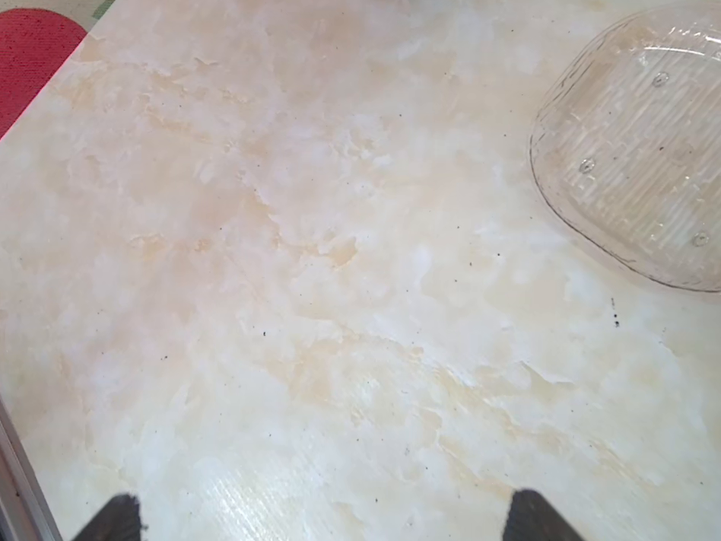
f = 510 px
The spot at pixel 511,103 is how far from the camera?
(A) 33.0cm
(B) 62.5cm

A

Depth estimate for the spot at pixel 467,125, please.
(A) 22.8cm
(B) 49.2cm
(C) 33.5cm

C

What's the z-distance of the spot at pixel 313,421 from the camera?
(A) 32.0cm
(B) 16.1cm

A

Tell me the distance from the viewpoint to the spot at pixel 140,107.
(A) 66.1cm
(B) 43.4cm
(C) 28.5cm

B

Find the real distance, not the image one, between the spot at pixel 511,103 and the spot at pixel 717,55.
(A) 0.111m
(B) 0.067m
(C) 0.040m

A

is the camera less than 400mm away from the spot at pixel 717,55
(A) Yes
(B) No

A

